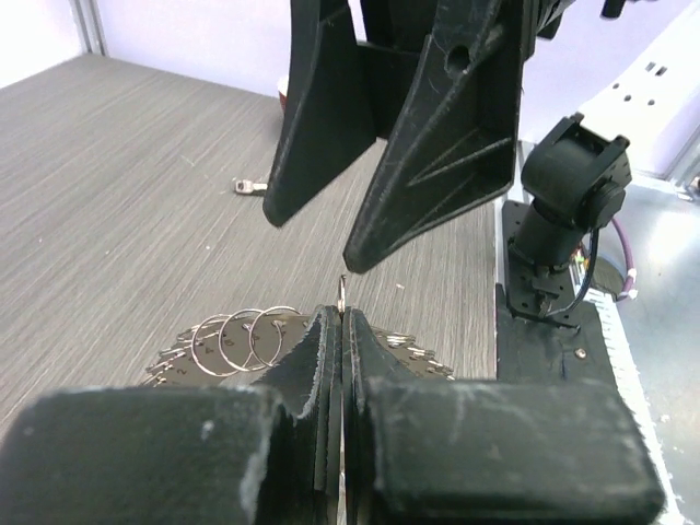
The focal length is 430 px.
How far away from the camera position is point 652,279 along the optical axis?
0.485 metres

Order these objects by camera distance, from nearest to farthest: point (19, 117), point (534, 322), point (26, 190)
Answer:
1. point (534, 322)
2. point (26, 190)
3. point (19, 117)

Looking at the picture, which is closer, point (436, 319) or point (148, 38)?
point (436, 319)

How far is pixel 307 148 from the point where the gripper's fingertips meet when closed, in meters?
0.085

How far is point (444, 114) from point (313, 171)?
0.078m

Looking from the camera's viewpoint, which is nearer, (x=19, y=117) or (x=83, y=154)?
(x=83, y=154)

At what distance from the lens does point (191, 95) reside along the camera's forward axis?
662 millimetres

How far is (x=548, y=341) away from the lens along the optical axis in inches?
15.51

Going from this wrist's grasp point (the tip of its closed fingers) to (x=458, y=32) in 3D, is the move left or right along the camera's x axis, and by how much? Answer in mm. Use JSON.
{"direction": "right", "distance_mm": 37}

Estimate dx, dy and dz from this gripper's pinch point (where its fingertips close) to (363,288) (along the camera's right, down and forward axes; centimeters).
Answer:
(1.6, 0.4, 26.4)

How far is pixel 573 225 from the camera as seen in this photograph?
408 mm

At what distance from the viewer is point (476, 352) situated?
0.376m

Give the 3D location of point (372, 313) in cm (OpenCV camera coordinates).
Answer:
(1.9, 4.4, 39.1)

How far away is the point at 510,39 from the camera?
135mm

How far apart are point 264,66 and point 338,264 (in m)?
0.447

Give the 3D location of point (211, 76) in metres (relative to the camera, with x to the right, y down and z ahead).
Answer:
(-0.242, -0.327, 0.740)

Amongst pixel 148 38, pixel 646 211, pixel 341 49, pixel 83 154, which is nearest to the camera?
pixel 341 49

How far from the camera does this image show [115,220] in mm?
433

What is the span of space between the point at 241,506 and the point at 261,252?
409 millimetres

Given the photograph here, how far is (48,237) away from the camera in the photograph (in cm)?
40.1

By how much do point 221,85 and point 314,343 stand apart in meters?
0.707

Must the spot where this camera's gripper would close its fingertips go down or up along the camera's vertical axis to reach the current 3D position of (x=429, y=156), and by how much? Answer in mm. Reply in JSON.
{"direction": "up", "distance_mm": 56}

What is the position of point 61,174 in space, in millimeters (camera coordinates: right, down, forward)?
(-323, -101, 474)

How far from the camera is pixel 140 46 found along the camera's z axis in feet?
2.429

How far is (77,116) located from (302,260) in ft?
1.306

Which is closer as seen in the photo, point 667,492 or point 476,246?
point 667,492

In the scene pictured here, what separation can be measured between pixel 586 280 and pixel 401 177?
323 millimetres
